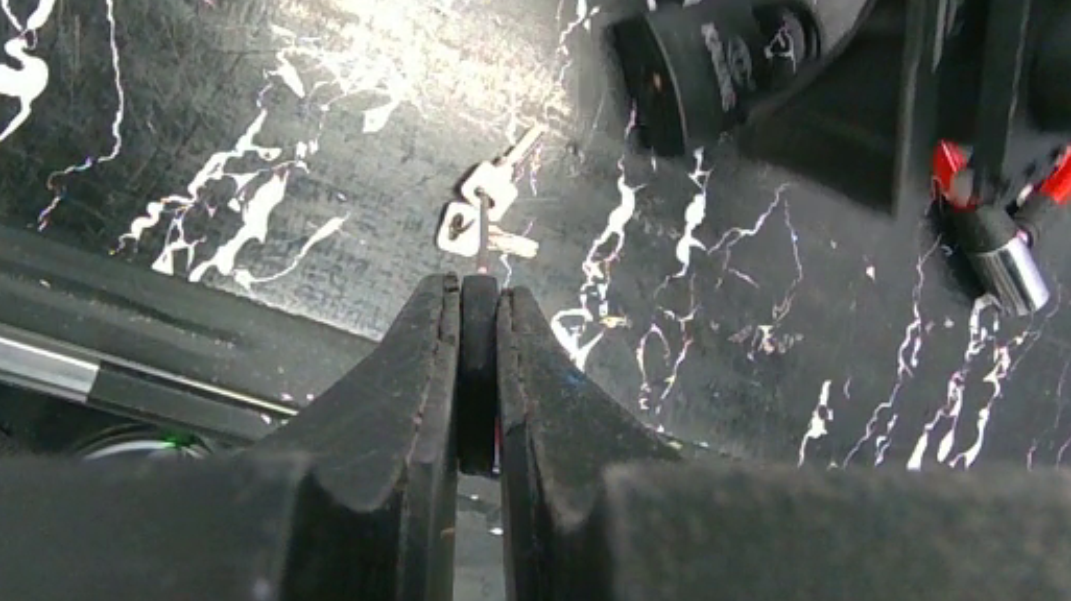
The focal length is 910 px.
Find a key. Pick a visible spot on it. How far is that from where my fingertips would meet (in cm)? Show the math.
Where the fingertips would meet: pixel (476, 303), depth ≈ 14.9 cm
Key: pixel (491, 186), depth ≈ 34.1 cm
Ahead = object depth - fingertip depth = 34.1 - 14.9 = 19.2 cm
Right of the fingertips ≈ 0.3 cm
Down from the fingertips ≈ -2.1 cm
Distance = √(ahead² + right² + down²) = √(19.2² + 0.3² + (-2.1)²) = 19.3 cm
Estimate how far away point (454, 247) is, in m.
0.337
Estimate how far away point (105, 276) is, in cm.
29.9
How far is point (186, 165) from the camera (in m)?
0.305
